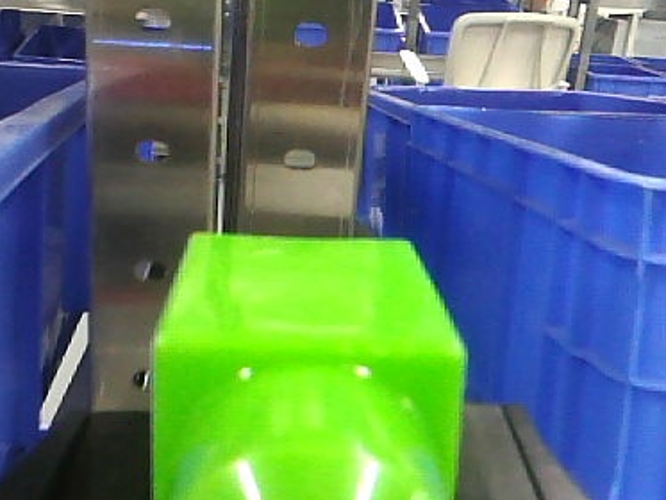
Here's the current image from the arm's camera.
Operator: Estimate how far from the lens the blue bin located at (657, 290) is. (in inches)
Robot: Roughly 13.2 in.
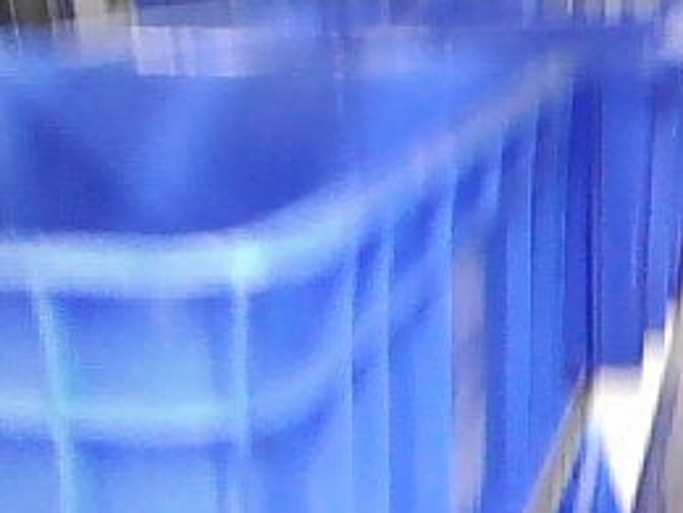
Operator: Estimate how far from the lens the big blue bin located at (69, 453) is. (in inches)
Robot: Roughly 9.1 in.
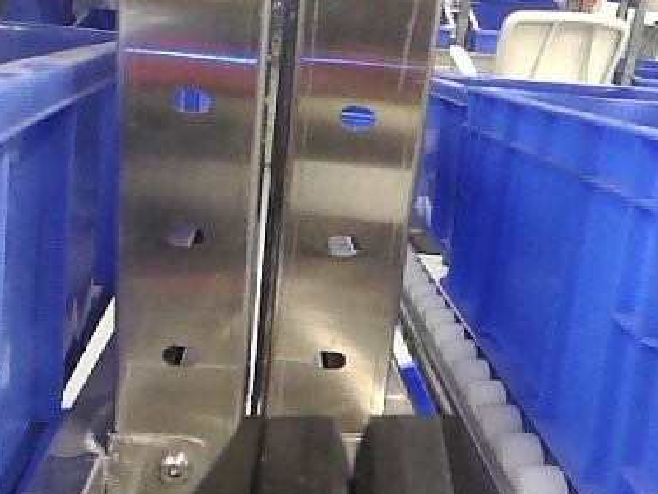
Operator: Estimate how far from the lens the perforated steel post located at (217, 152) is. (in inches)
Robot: Roughly 11.5 in.
